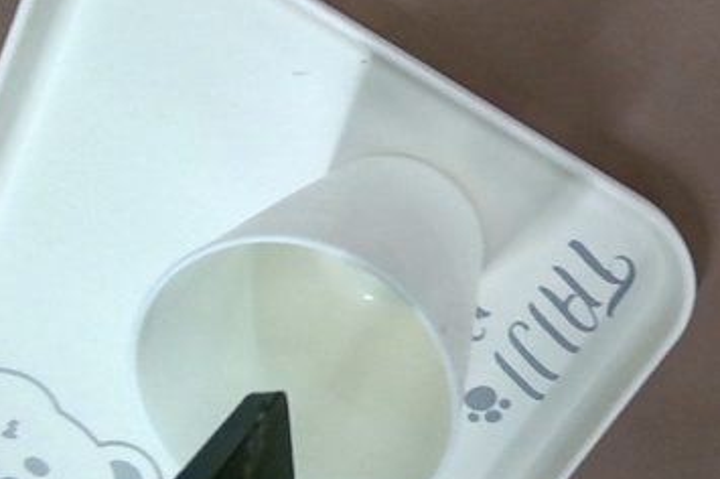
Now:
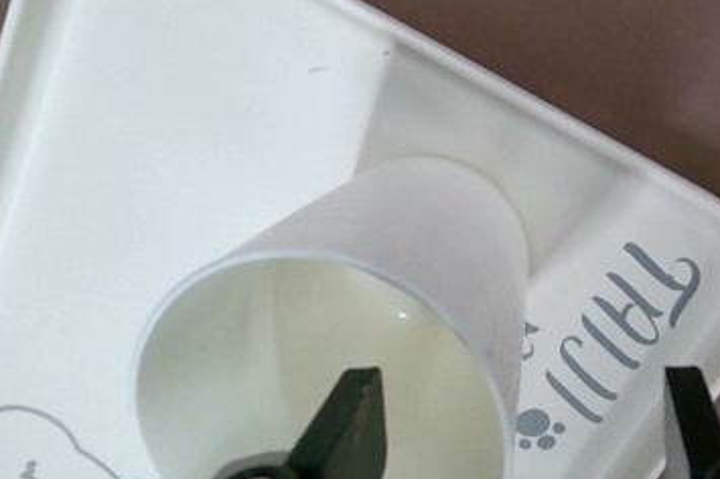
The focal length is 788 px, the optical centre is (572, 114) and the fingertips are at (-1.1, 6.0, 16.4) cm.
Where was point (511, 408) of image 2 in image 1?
[461, 385]
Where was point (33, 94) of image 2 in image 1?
[36, 86]
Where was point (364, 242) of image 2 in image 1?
[337, 232]
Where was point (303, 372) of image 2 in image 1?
[279, 345]
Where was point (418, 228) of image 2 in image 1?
[387, 221]
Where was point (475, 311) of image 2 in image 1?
[432, 297]
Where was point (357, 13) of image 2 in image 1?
[338, 25]
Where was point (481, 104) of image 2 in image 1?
[447, 111]
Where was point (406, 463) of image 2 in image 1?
[367, 427]
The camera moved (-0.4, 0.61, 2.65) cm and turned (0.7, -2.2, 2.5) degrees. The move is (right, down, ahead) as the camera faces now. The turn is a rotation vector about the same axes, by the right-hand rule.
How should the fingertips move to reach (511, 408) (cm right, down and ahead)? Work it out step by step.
Same point in image 1: (461, 385)
Lens distortion: small, but there's too little parallax to triangulate reliably
Depth by eye ~ 15.4 cm
Right of the camera = (x - centre x) * depth / focal length = (511 - 572) * 15.4 / 788 = -1.2 cm
Down from the camera = (y - centre y) * depth / focal length = (408 - 114) * 15.4 / 788 = 5.7 cm
From the fingertips = (right, down, depth) - fingertips = (-1.2, 5.7, 15.4) - (-1.1, 6.0, 16.4) = (-0.1, -0.3, -1.0) cm
Would the fingertips close on that exact spot? yes
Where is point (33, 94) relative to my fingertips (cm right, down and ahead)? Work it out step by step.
Same point in image 1: (36, 86)
Lens distortion: small
With the camera's turn undone = (36, 86) rotated by (-0.7, 2.2, -2.5) degrees = (79, 118)
Parallax in x = 79 - 33 = 46 px
Pixels from centre = 79 - 572 = -493 px
Depth = (focal length * move right - pixels from centre * move ahead) / parallax = (788 * (-0.4) - (-493) * 2.65) / 46 = (-315.2 - (-1306.45)) / 46 = 991.25 / 46 = 21.5 cm
Right of the camera ~ -14.9 cm
Down from the camera ~ -0.6 cm
From the fingertips = (right, down, depth) - fingertips = (-14.9, -0.6, 21.5) - (-1.1, 6.0, 16.4) = (-13.8, -6.6, 5.1) cm
Would the fingertips close on that exact spot? no
